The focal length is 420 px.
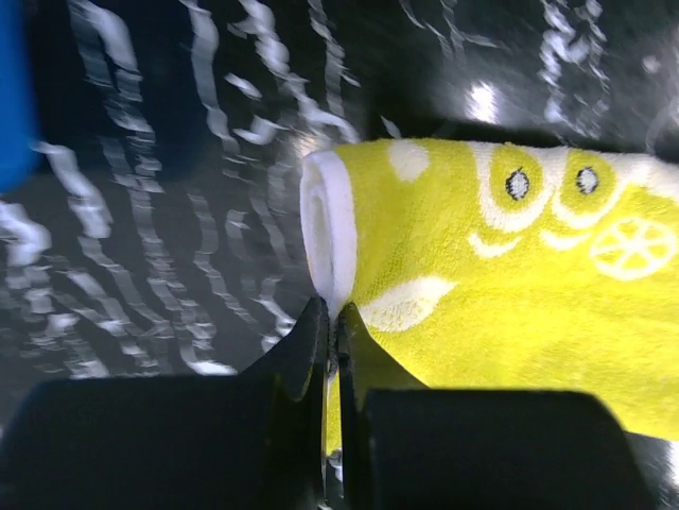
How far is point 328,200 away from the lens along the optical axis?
0.133 metres

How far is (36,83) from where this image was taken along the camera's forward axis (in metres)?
0.197

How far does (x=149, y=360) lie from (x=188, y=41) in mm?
189

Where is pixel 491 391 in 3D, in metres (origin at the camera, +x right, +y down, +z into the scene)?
(0.012, 0.011, 0.034)

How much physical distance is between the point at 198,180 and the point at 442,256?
0.127 meters

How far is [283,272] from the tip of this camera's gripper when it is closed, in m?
0.079

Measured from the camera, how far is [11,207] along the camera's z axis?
229mm

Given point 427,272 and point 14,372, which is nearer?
point 427,272

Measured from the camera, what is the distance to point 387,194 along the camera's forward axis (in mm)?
142

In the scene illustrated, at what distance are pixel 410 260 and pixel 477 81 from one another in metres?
0.083

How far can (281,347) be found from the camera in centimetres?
9.6

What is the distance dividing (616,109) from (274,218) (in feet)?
0.516

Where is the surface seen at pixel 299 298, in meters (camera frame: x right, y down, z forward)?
(-0.023, 0.021, 0.226)

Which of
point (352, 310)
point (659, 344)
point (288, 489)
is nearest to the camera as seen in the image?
point (288, 489)

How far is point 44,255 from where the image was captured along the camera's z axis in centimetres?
24.0

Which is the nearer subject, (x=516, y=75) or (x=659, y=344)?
(x=516, y=75)

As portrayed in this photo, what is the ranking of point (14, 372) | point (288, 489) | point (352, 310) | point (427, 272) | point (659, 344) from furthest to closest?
point (14, 372), point (659, 344), point (427, 272), point (352, 310), point (288, 489)

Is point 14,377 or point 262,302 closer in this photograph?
point 262,302

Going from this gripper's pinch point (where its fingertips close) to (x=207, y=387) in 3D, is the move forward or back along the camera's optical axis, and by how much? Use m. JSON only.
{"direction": "back", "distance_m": 0.115}

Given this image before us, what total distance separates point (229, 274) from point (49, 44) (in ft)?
0.445

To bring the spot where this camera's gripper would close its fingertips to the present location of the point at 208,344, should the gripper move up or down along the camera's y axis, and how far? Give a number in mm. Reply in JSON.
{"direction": "down", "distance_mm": 33}

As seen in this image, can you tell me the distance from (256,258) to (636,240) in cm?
17.6

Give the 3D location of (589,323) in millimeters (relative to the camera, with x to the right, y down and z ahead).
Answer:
(115, 30, 189)

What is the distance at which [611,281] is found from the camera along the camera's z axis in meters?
0.181

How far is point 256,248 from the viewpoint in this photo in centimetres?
21.8

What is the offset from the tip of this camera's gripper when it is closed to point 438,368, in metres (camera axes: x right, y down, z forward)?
(0.044, 0.028, 0.029)

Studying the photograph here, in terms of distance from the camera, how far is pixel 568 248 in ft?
0.550
